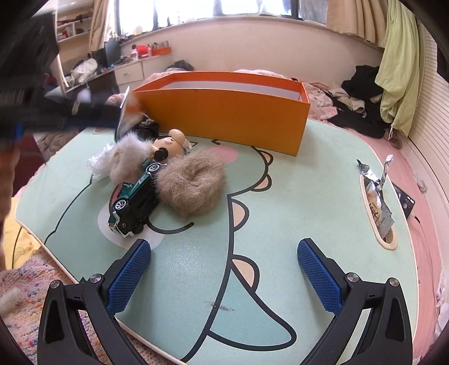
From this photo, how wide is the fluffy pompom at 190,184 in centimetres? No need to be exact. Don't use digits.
five centimetres
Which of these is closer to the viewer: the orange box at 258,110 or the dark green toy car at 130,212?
the dark green toy car
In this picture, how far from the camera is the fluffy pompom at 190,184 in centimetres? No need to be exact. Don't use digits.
twelve centimetres
